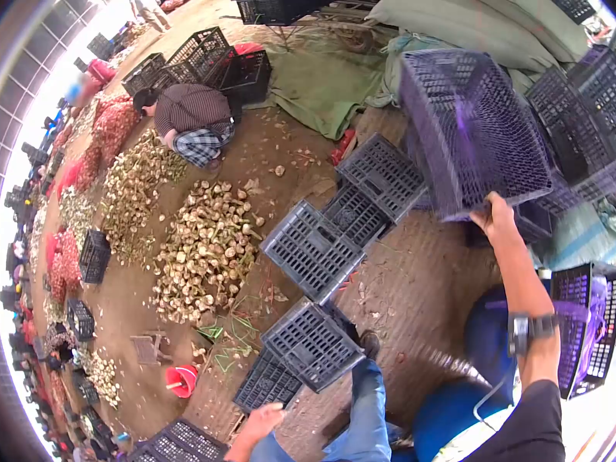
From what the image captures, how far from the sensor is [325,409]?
3.366 feet

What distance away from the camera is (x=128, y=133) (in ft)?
6.010

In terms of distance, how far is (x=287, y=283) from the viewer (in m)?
1.238

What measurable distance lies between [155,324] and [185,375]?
0.487 metres

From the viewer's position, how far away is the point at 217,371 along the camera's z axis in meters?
1.177

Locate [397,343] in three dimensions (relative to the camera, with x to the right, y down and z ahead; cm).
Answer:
(44.2, 56.9, 103.8)

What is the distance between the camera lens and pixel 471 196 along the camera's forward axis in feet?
1.345

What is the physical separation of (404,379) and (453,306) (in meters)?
0.464

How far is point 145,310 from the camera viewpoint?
4.703 feet

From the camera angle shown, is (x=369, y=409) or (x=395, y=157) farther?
(x=395, y=157)

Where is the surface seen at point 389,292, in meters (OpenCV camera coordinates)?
(0.401, 0.304, 1.104)

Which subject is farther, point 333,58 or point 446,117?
point 333,58

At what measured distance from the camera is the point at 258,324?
46.02 inches

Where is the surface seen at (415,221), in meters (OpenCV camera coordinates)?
(0.550, -0.049, 1.126)

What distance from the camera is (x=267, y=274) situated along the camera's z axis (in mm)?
1220

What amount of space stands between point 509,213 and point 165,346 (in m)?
2.009

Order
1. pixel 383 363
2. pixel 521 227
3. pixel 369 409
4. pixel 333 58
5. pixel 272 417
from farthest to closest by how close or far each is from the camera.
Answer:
pixel 333 58 > pixel 383 363 > pixel 521 227 > pixel 369 409 > pixel 272 417

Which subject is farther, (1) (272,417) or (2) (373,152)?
(2) (373,152)

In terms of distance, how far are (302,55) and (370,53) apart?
1.974ft

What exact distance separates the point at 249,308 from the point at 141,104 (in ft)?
4.580

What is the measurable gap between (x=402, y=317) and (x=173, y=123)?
1684 mm

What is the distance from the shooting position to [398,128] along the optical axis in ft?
4.222

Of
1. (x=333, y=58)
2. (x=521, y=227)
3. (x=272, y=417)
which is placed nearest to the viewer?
(x=272, y=417)
